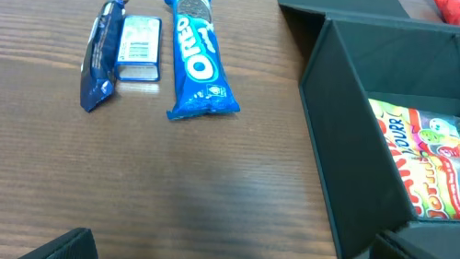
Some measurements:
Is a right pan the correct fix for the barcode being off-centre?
No.
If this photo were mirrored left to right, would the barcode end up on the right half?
Yes.
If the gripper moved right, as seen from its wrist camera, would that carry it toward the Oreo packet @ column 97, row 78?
No.
